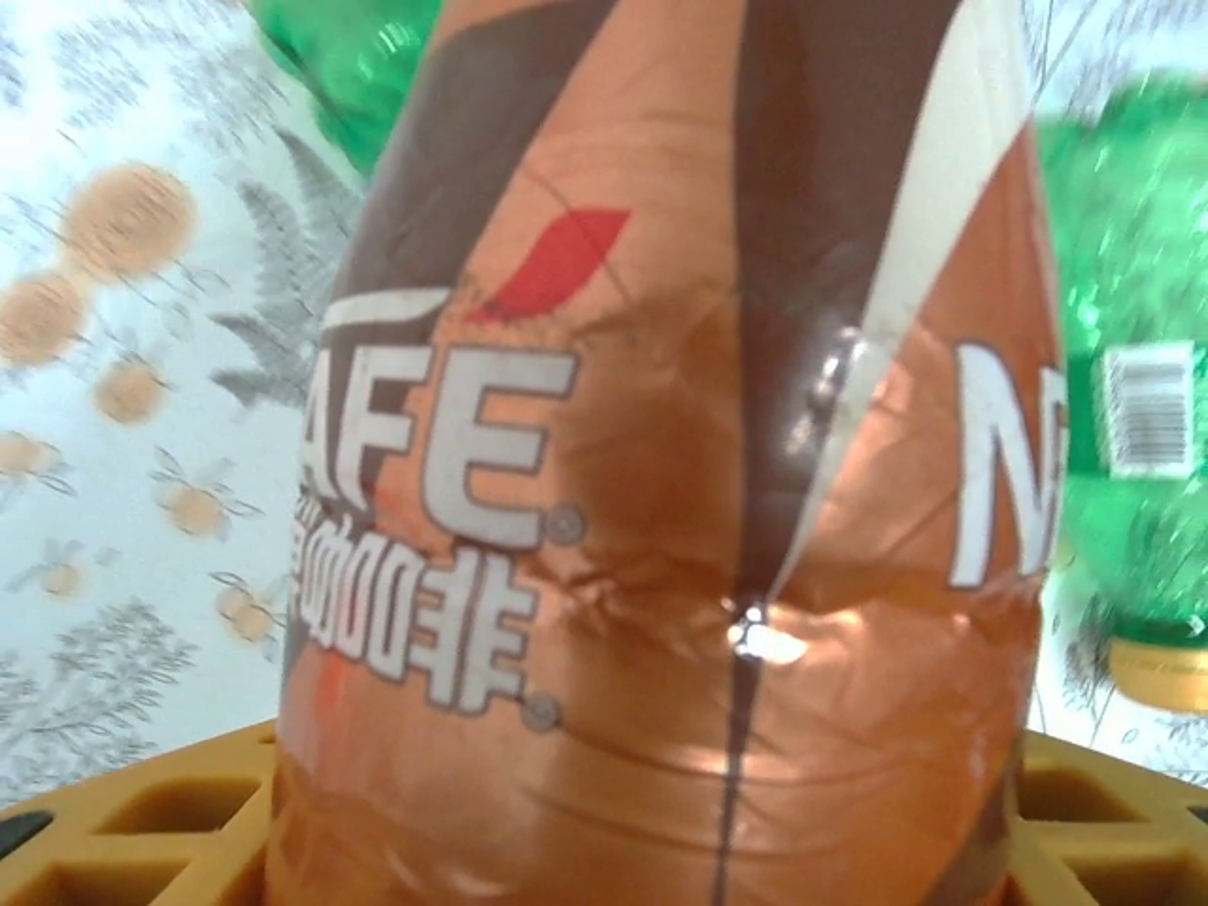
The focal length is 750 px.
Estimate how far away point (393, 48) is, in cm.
19.8
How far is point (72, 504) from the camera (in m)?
0.219
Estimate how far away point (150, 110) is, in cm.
24.3
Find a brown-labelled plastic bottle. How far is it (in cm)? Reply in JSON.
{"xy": [680, 472], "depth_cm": 5.2}
